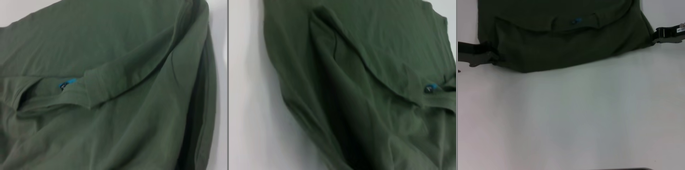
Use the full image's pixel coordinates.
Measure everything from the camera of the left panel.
Estimate how far the spot at <141, 96> lies from the shirt near <124, 106> in the physical scene.
Options: 4.7cm | 2.7cm
2.7cm

How much distance separates the camera from the shirt near <124, 106>?
Options: 13.4cm | 28.4cm | 60.3cm
28.4cm

Checking: how far is the spot at <195, 97> from my camera right now?
Options: 60.7cm | 96.1cm | 24.3cm | 38.4cm
24.3cm

What's the z-distance of the spot at <86, 22> from the camera?
Options: 82.5cm | 10.0cm | 20.2cm | 40.9cm
40.9cm

Which lies at the greater depth: the spot at <67, 113> or the spot at <132, 147>?
Options: the spot at <132, 147> | the spot at <67, 113>
the spot at <67, 113>

